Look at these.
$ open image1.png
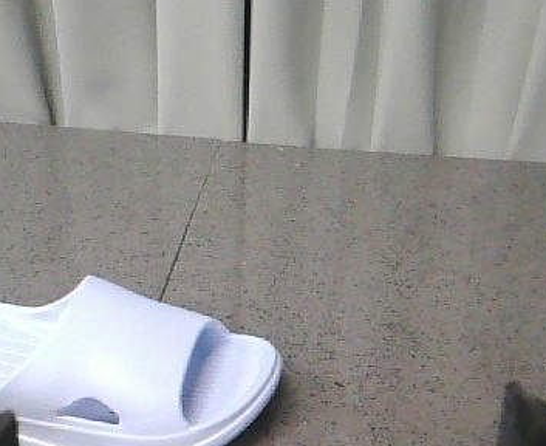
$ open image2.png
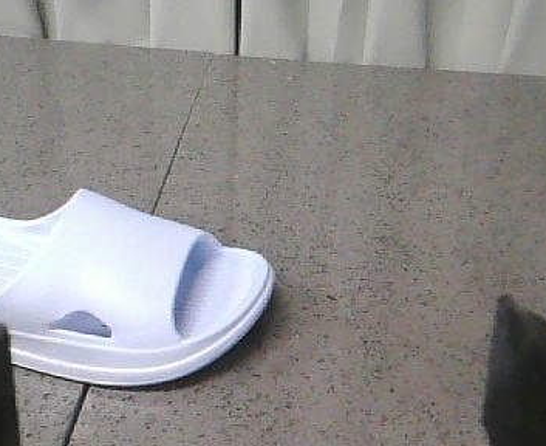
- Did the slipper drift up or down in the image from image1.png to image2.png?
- Up.
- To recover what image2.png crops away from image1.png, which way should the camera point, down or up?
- Up.
